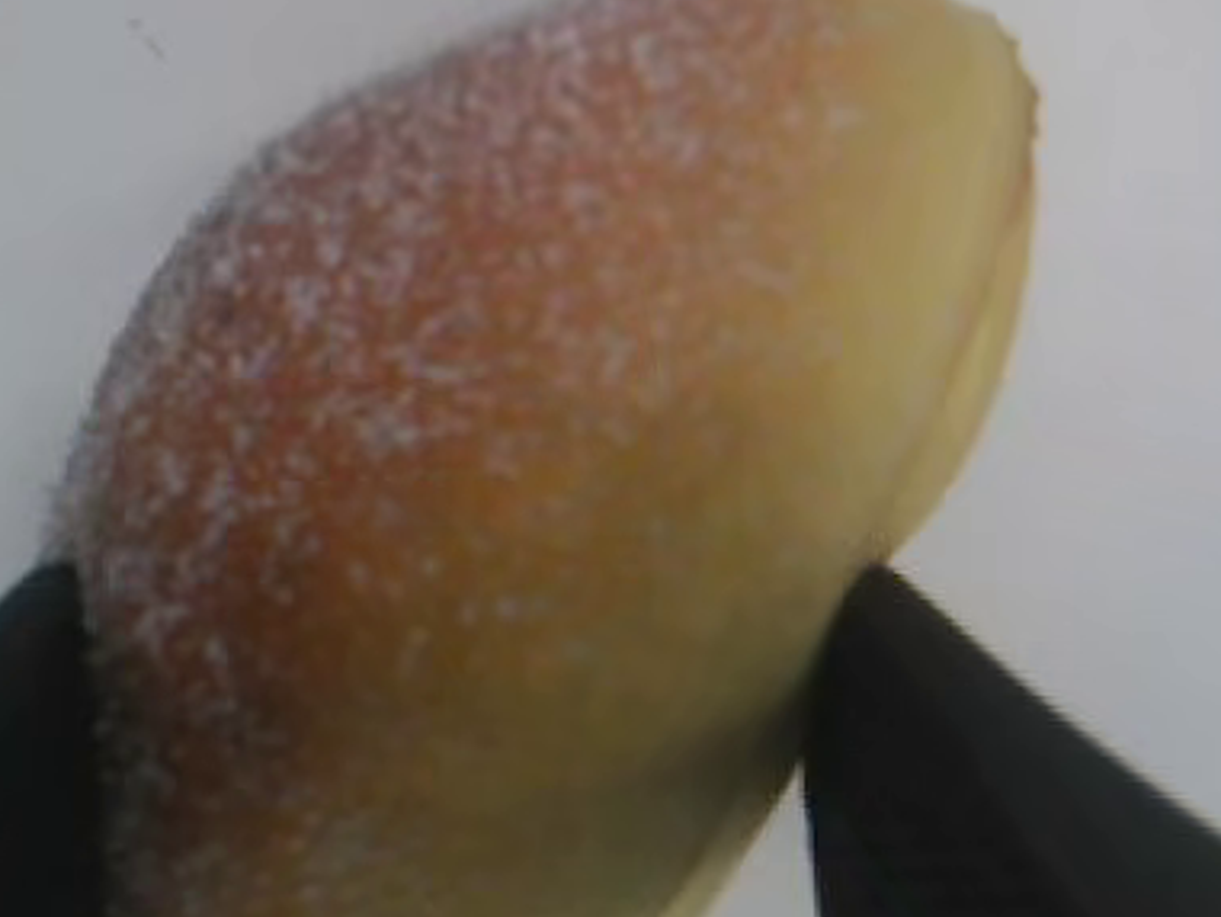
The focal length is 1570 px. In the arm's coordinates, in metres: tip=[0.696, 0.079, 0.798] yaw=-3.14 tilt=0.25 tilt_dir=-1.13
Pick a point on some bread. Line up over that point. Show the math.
Bread: pixel (514, 424)
Going straight down, the gripper lands at: (464, 690)
Offset right in the image ≈ 0.004 m
Offset up in the image ≈ 0.024 m
Image right, in the arm's axes = (cos(yaw), sin(yaw)) = (cos(-3.14), sin(-3.14)) = (-1.000, -0.002)
Image up, in the arm's axes = (-sin(yaw), cos(yaw)) = (0.002, -1.000)
Move = offset right × image right + offset up × image up = 0.004 × (-1.000, -0.002) + 0.024 × (0.002, -1.000) = (-0.004, -0.024) m
New position = tip + move = (0.696, 0.079) + (-0.004, -0.024) = (0.692, 0.055) m
Length of the move = √((-0.004)² + (-0.024)²) = 0.024 m
Lined up already (within 0.02 m)? 0.024 ≥ 0.02, so no
